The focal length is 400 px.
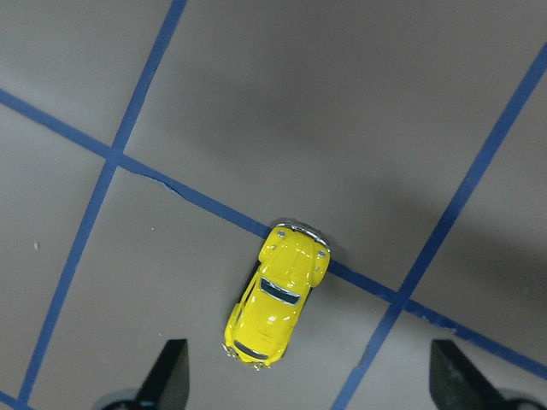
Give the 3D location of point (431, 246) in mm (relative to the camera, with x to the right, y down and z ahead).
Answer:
(107, 29, 274)

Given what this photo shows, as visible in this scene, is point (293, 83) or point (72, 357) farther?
point (72, 357)

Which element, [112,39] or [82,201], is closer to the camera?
[112,39]

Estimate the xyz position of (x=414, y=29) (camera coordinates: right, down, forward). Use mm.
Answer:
(87, -111, 250)

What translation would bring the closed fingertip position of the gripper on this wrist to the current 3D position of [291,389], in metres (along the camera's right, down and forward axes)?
(-0.001, 0.084, 0.145)

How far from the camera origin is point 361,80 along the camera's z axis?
259 mm

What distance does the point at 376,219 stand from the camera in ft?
0.900

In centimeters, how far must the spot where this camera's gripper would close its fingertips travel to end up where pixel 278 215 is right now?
13.1

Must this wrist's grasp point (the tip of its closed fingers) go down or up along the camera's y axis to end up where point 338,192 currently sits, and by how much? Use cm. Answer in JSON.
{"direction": "up", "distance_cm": 6.7}

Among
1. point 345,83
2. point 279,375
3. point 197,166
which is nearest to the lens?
point 345,83

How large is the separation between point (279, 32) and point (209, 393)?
27.4cm

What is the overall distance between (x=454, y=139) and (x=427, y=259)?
0.273 feet

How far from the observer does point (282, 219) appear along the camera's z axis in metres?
0.281

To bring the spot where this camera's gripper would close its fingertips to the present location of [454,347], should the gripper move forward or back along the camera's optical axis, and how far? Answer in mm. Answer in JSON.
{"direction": "back", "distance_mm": 25}

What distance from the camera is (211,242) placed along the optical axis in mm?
290

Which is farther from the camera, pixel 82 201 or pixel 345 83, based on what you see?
pixel 82 201

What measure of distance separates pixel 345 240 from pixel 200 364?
150 mm

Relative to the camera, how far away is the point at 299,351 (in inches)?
11.75

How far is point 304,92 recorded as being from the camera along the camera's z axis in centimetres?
26.4

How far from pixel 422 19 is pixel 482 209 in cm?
13.0

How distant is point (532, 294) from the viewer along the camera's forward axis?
0.895ft

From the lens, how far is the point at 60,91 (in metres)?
0.281

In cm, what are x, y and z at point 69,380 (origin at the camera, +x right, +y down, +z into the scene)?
(-17.1, 14.5, 32.4)

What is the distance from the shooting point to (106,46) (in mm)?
271

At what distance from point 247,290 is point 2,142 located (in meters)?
0.213

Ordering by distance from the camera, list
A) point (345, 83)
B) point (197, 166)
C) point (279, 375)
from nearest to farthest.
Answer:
1. point (345, 83)
2. point (197, 166)
3. point (279, 375)

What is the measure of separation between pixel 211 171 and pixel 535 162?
216 millimetres
